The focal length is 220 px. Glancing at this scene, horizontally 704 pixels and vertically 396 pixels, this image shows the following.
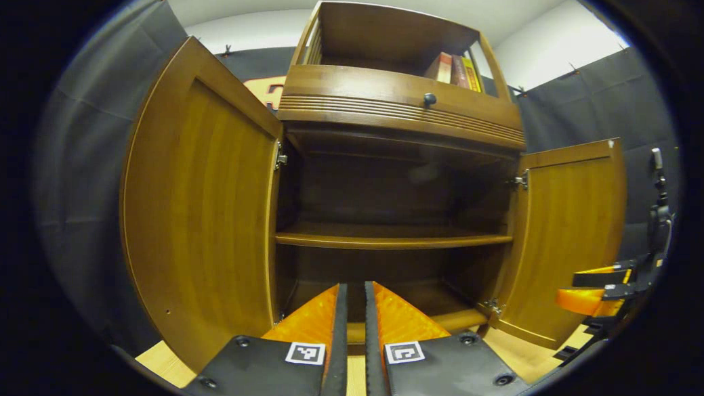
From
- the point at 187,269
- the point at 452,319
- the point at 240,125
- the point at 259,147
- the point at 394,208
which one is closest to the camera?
the point at 187,269

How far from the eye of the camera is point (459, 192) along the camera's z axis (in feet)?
2.25

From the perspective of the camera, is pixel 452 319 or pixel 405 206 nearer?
pixel 452 319

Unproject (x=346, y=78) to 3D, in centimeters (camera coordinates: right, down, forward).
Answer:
(-1.0, -23.9, 32.8)

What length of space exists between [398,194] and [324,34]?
73.7 cm

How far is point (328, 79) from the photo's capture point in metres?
0.33

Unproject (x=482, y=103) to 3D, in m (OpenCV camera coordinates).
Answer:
(0.277, -0.224, 0.357)

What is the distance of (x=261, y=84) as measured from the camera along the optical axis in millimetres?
799

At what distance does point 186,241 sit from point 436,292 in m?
0.74

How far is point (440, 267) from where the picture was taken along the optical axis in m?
0.75

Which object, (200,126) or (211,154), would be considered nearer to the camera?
(200,126)

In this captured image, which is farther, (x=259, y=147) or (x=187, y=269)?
(x=259, y=147)

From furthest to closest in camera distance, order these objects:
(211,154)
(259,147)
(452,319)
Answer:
(452,319) > (259,147) > (211,154)

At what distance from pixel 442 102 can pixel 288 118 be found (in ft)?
0.93

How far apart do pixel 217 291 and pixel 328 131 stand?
32.3cm

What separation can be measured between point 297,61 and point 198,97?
1.122 ft

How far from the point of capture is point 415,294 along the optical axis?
2.102ft

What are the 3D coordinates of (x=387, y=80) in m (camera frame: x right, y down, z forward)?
(0.064, -0.241, 0.335)

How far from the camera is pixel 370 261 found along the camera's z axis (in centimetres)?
72.3

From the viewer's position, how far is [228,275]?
0.692ft

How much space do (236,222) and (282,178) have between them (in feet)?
0.66

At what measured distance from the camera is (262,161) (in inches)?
11.67

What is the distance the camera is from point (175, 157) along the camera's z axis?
0.12 m
